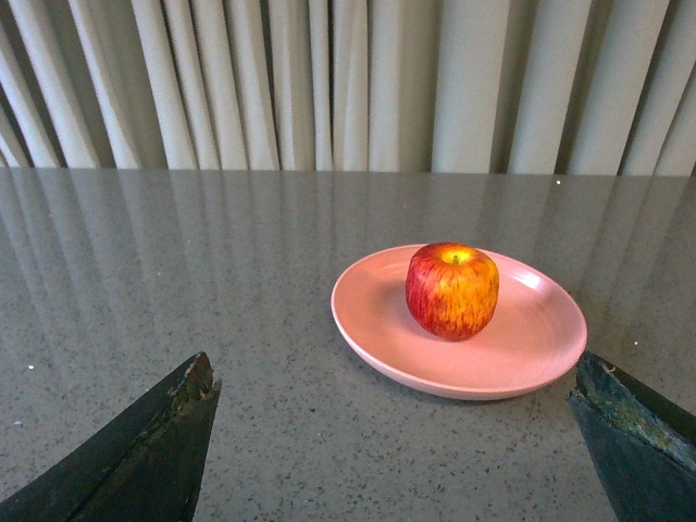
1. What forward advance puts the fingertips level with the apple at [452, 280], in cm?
18.3 centimeters
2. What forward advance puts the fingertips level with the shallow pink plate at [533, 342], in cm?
18.3 centimeters
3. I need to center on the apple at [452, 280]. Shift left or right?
right
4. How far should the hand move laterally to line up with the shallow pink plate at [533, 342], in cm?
13.5 centimeters to the right
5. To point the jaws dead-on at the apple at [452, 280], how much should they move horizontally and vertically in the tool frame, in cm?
6.5 centimeters to the right / 9.1 centimeters down
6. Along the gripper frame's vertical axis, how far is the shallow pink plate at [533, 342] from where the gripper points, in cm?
14.8 centimeters down
